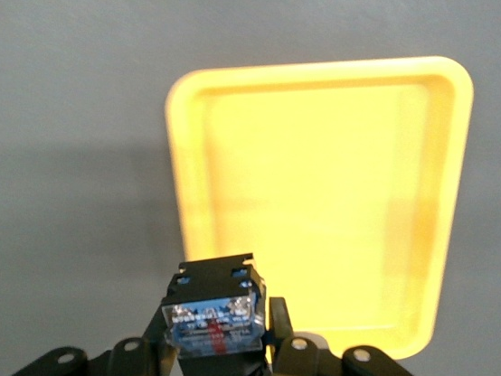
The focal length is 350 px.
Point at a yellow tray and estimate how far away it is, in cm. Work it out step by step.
Pixel: (318, 167)
Edge pixels: (180, 220), (454, 205)
Size in pixels = √((454 − 180)² + (220 − 205)²) = 274 px
Actual size ≈ 26.8 cm
Depth = focal length × actual size ÷ size in pixels = 350 × 26.8 ÷ 274 = 34.2 cm
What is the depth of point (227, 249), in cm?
39.3
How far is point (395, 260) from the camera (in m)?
0.392
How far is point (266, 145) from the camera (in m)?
0.347
